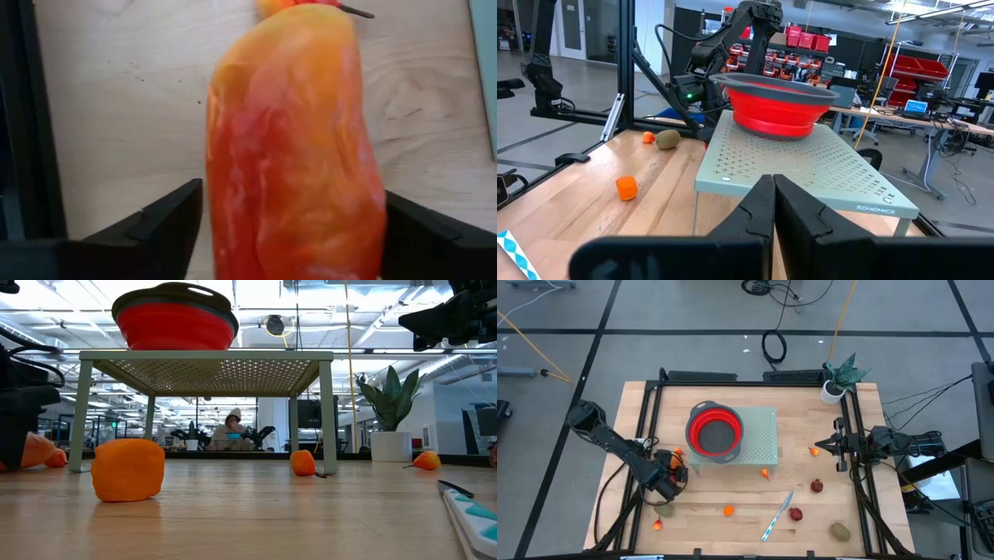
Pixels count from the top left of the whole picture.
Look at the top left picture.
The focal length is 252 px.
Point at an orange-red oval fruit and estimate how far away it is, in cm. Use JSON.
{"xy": [296, 157], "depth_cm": 7.3}
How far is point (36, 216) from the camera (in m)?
0.10
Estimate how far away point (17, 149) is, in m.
0.09
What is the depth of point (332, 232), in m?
0.07
